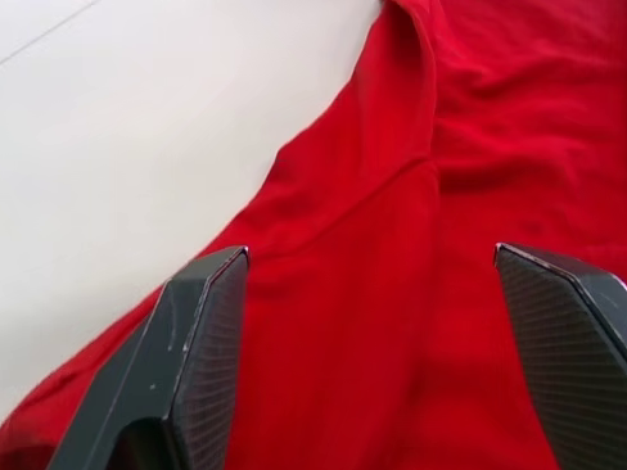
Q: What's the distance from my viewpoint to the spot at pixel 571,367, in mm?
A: 70 mm.
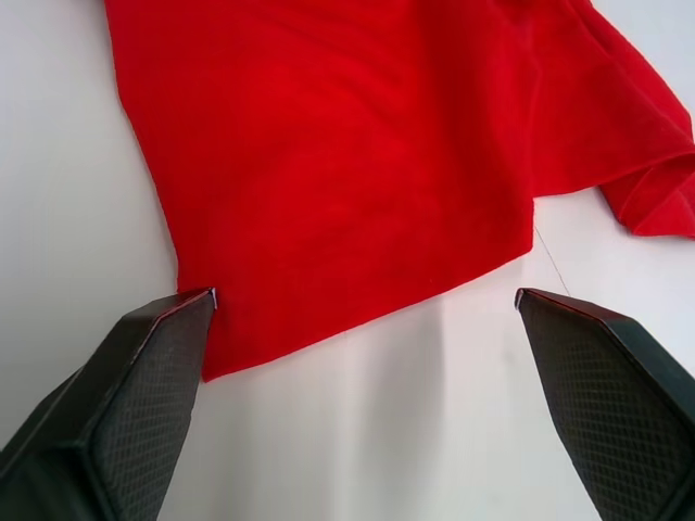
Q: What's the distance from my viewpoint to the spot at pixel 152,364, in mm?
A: 67 mm.
